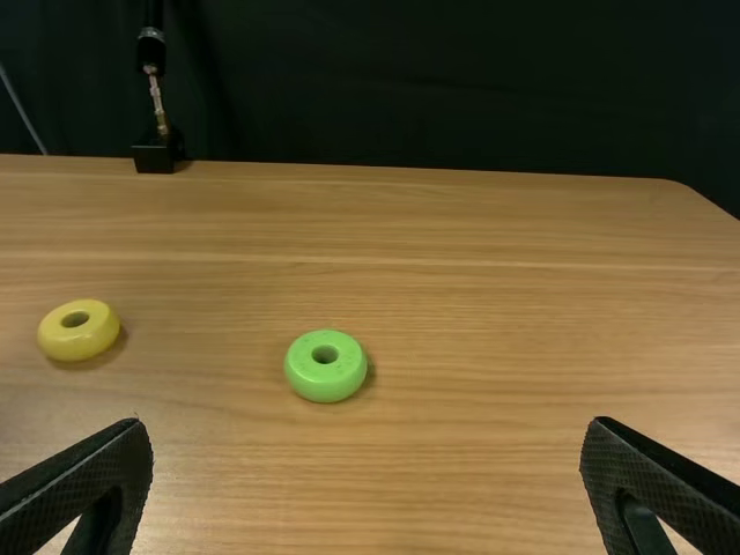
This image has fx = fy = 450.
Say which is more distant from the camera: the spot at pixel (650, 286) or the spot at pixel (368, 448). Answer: spot at pixel (650, 286)
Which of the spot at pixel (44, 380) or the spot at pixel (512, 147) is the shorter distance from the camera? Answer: spot at pixel (44, 380)
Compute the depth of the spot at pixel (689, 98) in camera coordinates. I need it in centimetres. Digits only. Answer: 60.6
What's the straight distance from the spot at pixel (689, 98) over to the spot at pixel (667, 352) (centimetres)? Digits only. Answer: 46.1
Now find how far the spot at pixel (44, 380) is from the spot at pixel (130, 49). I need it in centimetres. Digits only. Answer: 48.2
